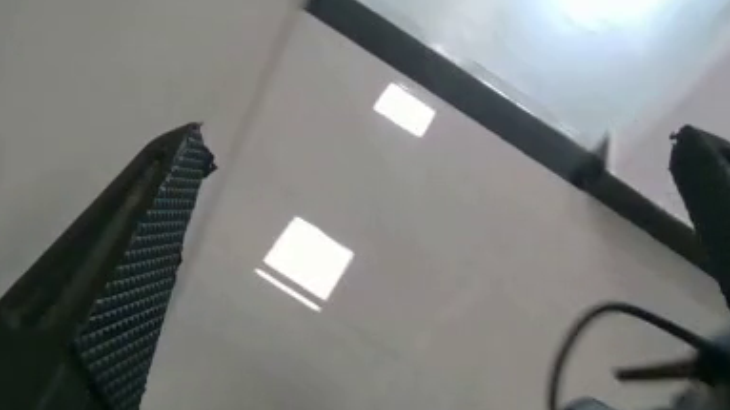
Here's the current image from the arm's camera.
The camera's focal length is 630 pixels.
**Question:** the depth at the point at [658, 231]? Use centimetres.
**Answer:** 145 cm

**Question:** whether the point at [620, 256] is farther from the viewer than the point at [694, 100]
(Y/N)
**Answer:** Y

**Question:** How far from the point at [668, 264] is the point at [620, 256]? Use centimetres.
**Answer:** 16 cm

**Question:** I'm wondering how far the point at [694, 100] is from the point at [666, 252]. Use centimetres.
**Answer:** 44 cm

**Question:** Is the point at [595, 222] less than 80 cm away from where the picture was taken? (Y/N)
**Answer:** N

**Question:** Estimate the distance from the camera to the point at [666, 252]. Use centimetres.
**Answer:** 149 cm

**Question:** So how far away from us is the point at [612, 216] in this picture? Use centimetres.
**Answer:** 149 cm

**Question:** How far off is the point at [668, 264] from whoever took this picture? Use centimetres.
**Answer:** 146 cm

